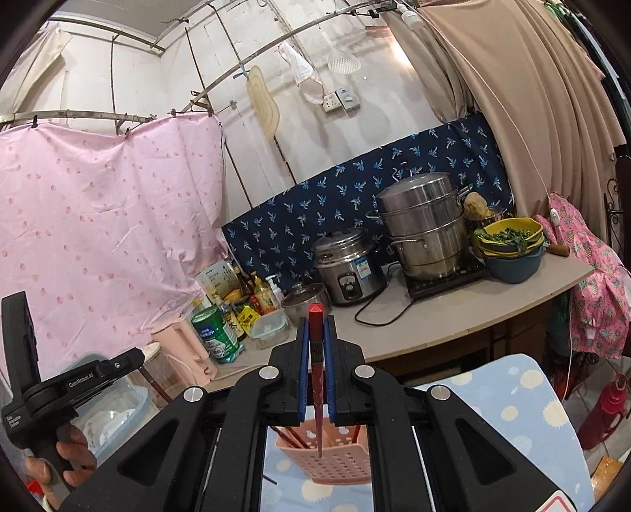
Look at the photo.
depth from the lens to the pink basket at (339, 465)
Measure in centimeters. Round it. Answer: Roughly 28cm from the viewpoint.
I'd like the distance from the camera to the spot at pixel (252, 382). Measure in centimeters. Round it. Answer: 7cm or so.
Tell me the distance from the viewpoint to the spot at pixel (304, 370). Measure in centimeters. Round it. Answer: I'd say 8cm.
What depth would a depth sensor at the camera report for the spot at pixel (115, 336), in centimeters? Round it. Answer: It's 56cm away.
